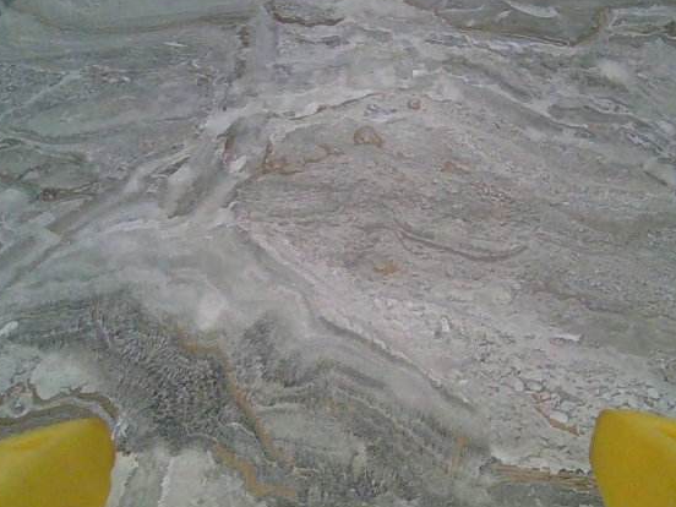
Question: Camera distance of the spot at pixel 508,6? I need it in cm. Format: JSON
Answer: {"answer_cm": 30}

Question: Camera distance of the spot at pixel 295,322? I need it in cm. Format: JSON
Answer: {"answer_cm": 17}

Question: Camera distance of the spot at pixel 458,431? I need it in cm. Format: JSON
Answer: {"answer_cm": 14}

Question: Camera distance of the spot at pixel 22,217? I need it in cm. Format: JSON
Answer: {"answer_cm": 20}

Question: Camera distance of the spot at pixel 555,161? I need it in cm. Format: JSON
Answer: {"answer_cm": 21}

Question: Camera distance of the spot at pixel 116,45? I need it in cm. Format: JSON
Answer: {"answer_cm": 28}

